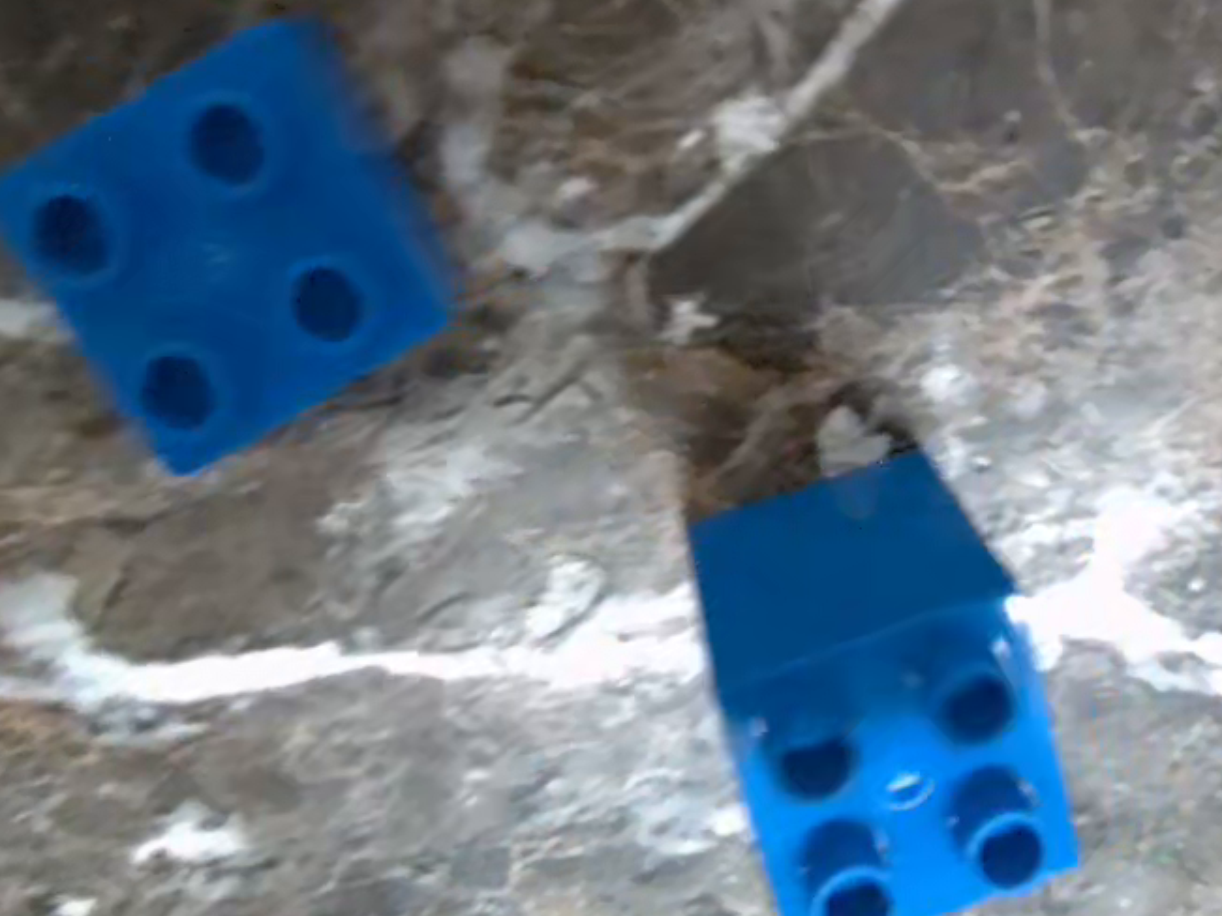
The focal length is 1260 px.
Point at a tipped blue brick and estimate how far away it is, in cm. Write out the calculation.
Location: (879, 717)
Opposite edges: (727, 743), (1034, 650)
Span in the image = √((1034 − 727)² + (743 − 650)²) = 321 px
Physical span ≈ 3.1 cm
Distance = focal length × physical span / span in the image = 1260 × 3.1 / 321 = 12.2 cm
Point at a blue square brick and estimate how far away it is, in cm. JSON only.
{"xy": [220, 244], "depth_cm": 12.1}
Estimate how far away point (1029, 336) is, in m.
0.157
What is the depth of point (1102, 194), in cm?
15.4
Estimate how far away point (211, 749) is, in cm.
15.4
